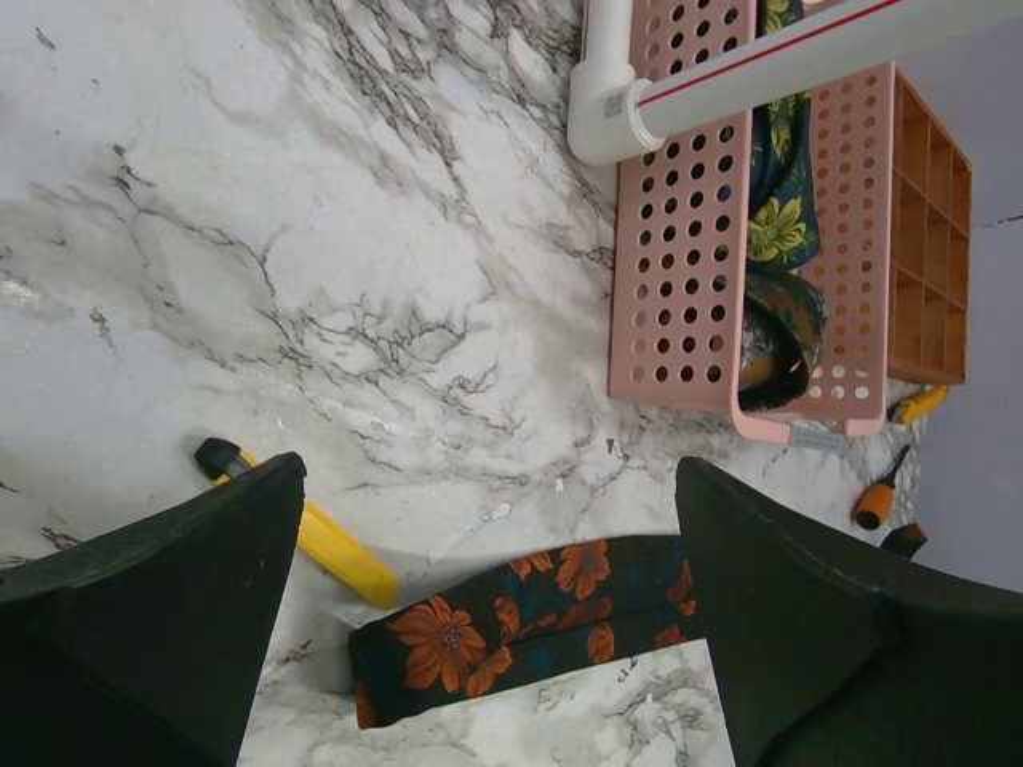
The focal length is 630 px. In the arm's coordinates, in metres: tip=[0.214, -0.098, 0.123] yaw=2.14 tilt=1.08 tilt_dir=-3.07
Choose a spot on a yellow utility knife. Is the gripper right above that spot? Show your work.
Yellow utility knife: pixel (221, 459)
Going straight down, the gripper lands at: (291, 444)
Gap right in the picture ≈ -0.029 m
Gap up in the picture ≈ -0.003 m
Picture right, in the arm's axes = (cos(yaw), sin(yaw)) = (cos(2.14), sin(2.14)) = (-0.539, 0.842)
Picture up, in the arm's axes = (-sin(yaw), cos(yaw)) = (-0.842, -0.539)
Move = gap right × picture right + gap up × picture up = -0.029 × (-0.539, 0.842) + (-0.003) × (-0.842, -0.539) = (0.018, -0.023) m
Target = tip + move = (0.214, -0.098) + (0.018, -0.023) = (0.232, -0.121) m
Distance to move = √(0.018² + (-0.023)²) = 0.029 m
Lined up (within 0.02 m)? 0.029 ≥ 0.02, so no
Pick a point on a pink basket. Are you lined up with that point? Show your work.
Pink basket: pixel (683, 195)
Going straight down, the gripper lands at: (291, 444)
Gap right in the picture ≈ 0.184 m
Gap up in the picture ≈ 0.122 m
Picture right, in the arm's axes = (cos(yaw), sin(yaw)) = (cos(2.14), sin(2.14)) = (-0.539, 0.842)
Picture up, in the arm's axes = (-sin(yaw), cos(yaw)) = (-0.842, -0.539)
Move = gap right × picture right + gap up × picture up = 0.184 × (-0.539, 0.842) + 0.122 × (-0.842, -0.539) = (-0.202, 0.089) m
Target = tip + move = (0.214, -0.098) + (-0.202, 0.089) = (0.012, -0.009) m
Distance to move = √((-0.202)² + 0.089²) = 0.221 m
Lined up (within 0.02 m)? 0.221 ≥ 0.02, so no
